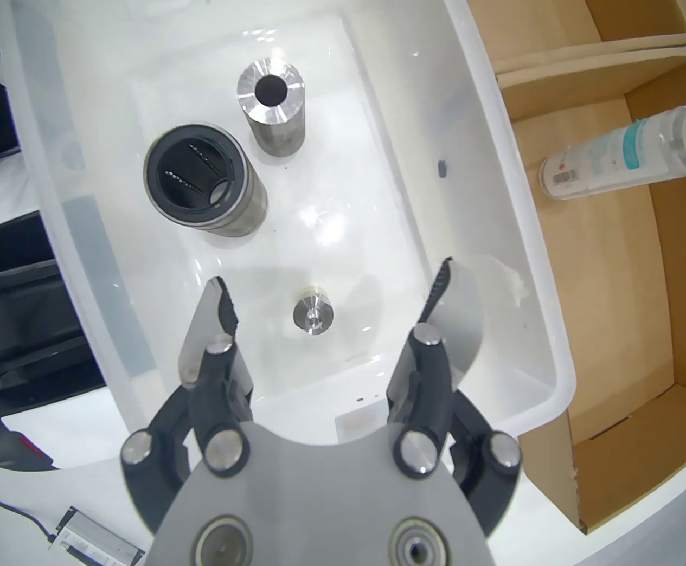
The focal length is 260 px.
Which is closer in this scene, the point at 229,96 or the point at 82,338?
the point at 229,96

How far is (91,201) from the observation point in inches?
6.79

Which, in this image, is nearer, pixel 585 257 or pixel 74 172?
pixel 74 172

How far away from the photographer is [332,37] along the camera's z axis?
0.595ft

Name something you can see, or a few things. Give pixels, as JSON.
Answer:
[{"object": "clear plastic tub", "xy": [486, 137]}, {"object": "small silver metal stud", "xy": [314, 314]}]

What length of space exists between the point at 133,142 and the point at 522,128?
30.4 cm

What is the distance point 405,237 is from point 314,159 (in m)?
0.093

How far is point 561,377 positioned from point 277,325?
0.577 ft

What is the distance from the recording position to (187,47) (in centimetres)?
16.9

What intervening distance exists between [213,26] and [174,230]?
148mm

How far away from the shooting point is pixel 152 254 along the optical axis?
0.184m

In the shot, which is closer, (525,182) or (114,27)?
(525,182)

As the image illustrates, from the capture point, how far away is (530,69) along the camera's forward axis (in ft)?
0.440

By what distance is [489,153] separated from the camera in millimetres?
112

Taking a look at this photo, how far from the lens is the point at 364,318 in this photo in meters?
0.210

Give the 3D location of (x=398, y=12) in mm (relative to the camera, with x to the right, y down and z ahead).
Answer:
(31, -151, 130)

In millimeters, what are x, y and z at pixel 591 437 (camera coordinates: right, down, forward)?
(247, 154, 246)

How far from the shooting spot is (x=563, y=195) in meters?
0.200
